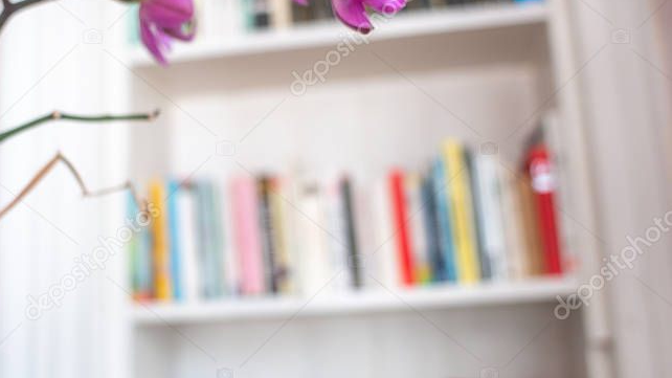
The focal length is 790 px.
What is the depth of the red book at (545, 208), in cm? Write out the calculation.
Opposite edges: (535, 143), (557, 276)
Physical size ≈ 21.1 cm
Size in the image = sqrt((557 - 535)^2 + (276 - 143)^2) = 135 px
Depth = focal length * physical size / size in the image = 790 * 21.1 / 135 = 123.5 cm
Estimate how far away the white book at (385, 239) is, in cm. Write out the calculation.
Opposite edges: (377, 175), (391, 290)
Physical size ≈ 18.7 cm
Size in the image = sqrt((391 - 377)^2 + (290 - 175)^2) = 116 px
Depth = focal length * physical size / size in the image = 790 * 18.7 / 116 = 127.4 cm
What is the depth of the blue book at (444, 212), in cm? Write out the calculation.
Opposite edges: (438, 156), (451, 282)
Physical size ≈ 20.3 cm
Size in the image = sqrt((451 - 438)^2 + (282 - 156)^2) = 127 px
Depth = focal length * physical size / size in the image = 790 * 20.3 / 127 = 126.3 cm
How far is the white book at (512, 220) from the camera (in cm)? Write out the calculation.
Opposite edges: (507, 164), (518, 279)
Physical size ≈ 18.1 cm
Size in the image = sqrt((518 - 507)^2 + (279 - 164)^2) = 116 px
Depth = focal length * physical size / size in the image = 790 * 18.1 / 116 = 123.3 cm
